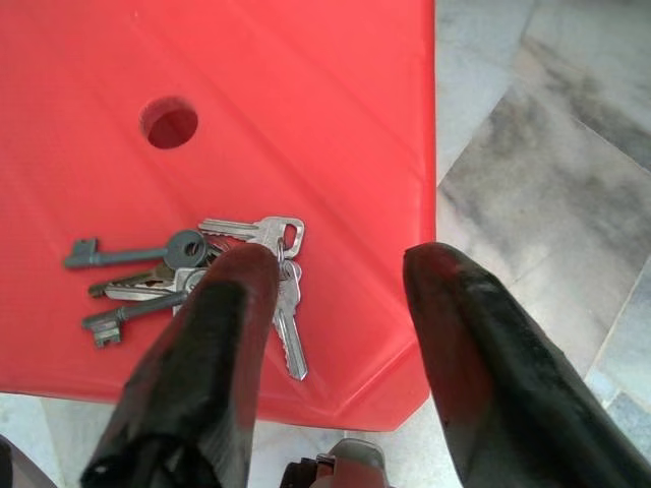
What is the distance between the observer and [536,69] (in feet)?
2.426

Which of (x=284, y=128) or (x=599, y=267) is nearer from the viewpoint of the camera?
(x=284, y=128)

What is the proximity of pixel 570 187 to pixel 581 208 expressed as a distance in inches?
1.55

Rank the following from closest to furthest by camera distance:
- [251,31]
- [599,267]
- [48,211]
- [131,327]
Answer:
[131,327]
[48,211]
[251,31]
[599,267]

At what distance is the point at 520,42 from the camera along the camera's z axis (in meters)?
0.764

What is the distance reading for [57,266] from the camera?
0.594 feet

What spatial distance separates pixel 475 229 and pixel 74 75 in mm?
577

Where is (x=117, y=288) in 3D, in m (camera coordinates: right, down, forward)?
(-0.087, 0.020, 0.173)

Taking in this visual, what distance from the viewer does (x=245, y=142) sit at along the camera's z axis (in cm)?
19.5

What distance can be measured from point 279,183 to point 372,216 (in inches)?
1.77

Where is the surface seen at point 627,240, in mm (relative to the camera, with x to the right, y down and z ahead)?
(466, 1, 621)

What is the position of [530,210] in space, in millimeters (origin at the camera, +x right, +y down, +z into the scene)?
(332, -46, 651)

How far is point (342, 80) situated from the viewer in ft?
0.667

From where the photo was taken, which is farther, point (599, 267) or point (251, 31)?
point (599, 267)

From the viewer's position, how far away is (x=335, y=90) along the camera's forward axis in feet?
0.661

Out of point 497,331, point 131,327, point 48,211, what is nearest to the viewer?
point 497,331

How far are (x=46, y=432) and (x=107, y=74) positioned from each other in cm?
60.8

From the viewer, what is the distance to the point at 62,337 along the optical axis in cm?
17.0

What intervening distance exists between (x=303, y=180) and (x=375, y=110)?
5.0 cm

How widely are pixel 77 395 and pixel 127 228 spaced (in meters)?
0.072

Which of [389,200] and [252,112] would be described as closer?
[389,200]

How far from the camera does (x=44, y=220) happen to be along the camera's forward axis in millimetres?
191

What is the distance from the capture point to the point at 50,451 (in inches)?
23.26
